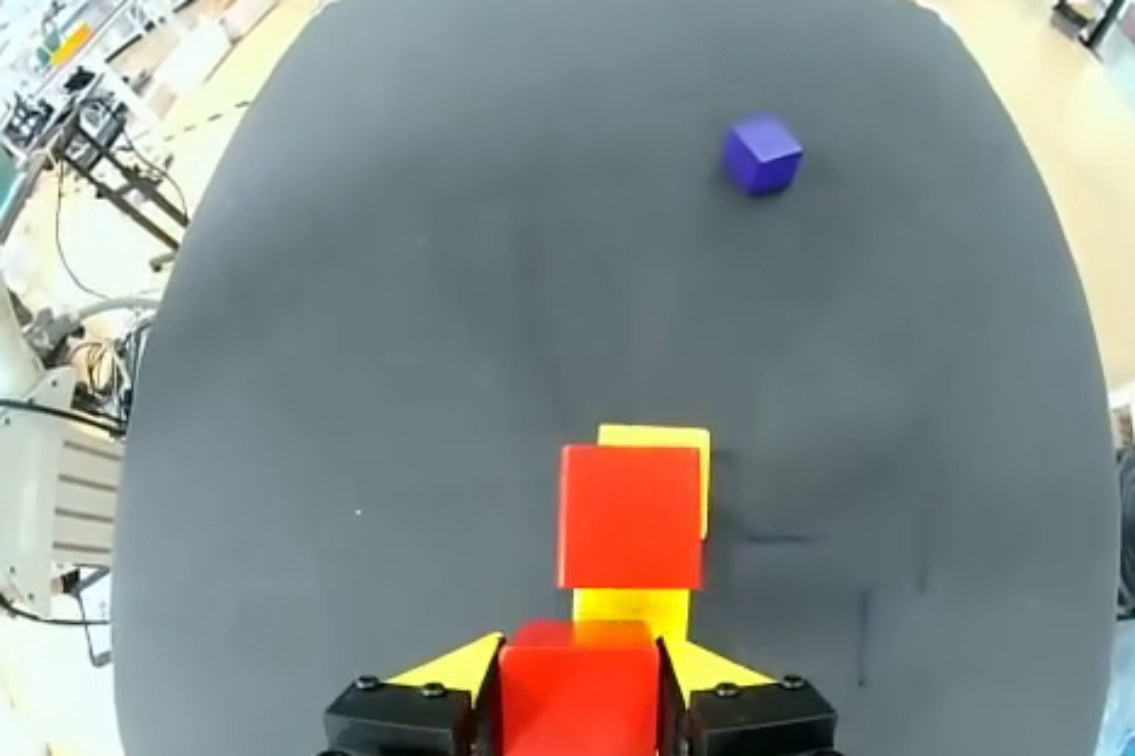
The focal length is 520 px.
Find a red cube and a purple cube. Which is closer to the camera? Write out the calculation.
Red cube: pixel (635, 518), depth ≈ 10.6 cm
Purple cube: pixel (764, 154), depth ≈ 22.4 cm
Compare the depths: 10.6 < 22.4
Closer to the camera: red cube
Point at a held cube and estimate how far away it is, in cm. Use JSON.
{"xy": [577, 711], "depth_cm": 8.9}
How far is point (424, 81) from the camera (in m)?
0.29
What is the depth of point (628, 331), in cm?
23.9
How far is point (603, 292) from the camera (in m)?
0.24
